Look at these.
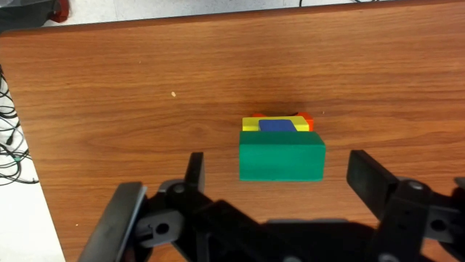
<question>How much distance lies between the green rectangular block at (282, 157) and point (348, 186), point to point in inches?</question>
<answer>7.6</answer>
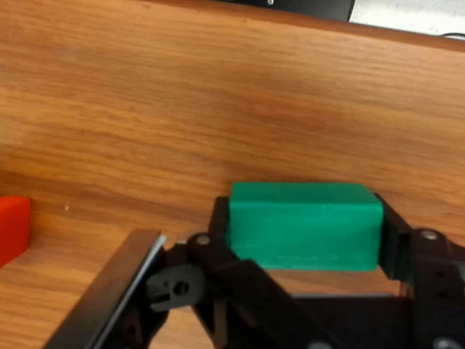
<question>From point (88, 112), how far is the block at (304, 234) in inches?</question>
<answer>4.9</answer>
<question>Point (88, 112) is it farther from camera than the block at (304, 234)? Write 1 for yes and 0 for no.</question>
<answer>1</answer>
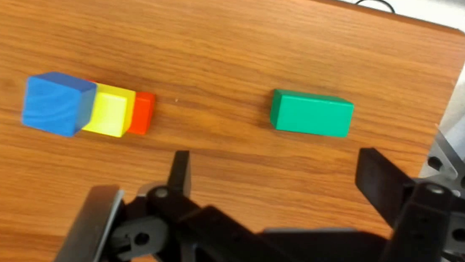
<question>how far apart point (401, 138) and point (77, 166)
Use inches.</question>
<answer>12.3</answer>
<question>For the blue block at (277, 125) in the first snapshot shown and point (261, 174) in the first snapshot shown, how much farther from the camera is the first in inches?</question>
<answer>1.5</answer>
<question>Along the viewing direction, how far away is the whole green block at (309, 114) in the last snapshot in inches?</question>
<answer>10.3</answer>
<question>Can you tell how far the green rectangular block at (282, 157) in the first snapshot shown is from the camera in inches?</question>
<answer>7.4</answer>
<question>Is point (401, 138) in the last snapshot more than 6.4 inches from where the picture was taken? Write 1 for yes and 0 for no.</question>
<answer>1</answer>
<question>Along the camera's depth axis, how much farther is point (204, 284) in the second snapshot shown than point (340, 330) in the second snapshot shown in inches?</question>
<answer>1.1</answer>
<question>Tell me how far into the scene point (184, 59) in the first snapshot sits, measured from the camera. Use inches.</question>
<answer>11.6</answer>
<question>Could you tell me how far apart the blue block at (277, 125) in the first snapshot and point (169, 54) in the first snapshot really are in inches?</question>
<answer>5.8</answer>
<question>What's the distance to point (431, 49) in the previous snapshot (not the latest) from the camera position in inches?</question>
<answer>6.4</answer>
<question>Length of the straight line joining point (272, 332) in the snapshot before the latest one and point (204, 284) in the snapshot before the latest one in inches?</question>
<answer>1.7</answer>
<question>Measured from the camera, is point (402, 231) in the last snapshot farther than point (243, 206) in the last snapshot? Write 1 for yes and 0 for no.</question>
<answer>0</answer>
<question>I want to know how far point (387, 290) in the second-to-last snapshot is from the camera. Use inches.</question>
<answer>7.4</answer>
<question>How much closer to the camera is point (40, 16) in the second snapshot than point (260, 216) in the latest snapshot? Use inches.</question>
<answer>5.6</answer>
